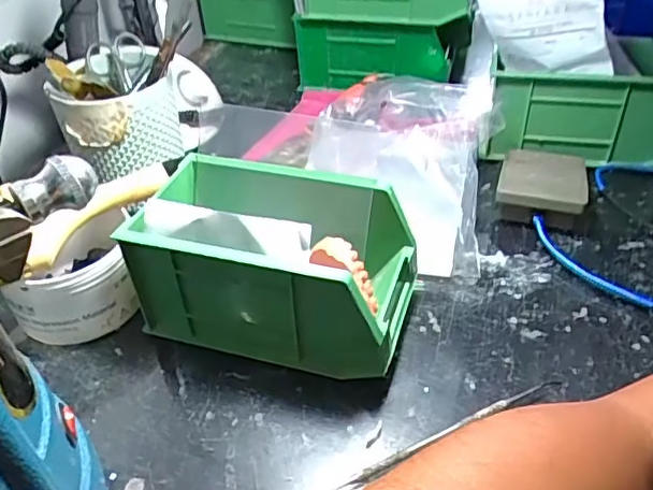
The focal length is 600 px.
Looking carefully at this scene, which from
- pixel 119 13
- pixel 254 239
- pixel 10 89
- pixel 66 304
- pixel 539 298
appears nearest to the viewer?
pixel 254 239

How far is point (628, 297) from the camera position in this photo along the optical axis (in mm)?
423

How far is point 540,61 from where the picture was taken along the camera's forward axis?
0.553 meters

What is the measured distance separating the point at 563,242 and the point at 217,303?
281 mm

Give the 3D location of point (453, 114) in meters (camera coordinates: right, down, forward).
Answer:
(0.108, -0.111, 0.513)

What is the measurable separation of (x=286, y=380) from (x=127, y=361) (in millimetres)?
107

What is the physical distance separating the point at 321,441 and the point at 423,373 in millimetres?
80

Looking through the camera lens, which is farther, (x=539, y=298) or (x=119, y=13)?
(x=119, y=13)

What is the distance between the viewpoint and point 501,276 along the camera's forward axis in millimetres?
447

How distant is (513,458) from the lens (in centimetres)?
19.6

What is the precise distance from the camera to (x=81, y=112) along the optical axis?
450 mm

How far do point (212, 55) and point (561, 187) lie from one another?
514 mm

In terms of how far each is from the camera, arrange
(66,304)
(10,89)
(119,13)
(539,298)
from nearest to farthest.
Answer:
(66,304) → (539,298) → (10,89) → (119,13)

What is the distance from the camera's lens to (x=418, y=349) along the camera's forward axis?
1.287ft

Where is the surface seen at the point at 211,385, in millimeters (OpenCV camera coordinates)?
(-72, 87, 375)

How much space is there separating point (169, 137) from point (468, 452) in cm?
38.2

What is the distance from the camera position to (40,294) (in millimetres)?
374

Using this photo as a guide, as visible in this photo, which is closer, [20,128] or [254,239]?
[254,239]

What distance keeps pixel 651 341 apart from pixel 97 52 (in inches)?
18.99

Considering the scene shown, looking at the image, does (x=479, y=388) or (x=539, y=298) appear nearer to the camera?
(x=479, y=388)

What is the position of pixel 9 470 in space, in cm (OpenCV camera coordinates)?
(-12.3, 8.7, 23.4)

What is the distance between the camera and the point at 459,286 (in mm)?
439

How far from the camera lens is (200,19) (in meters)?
0.805
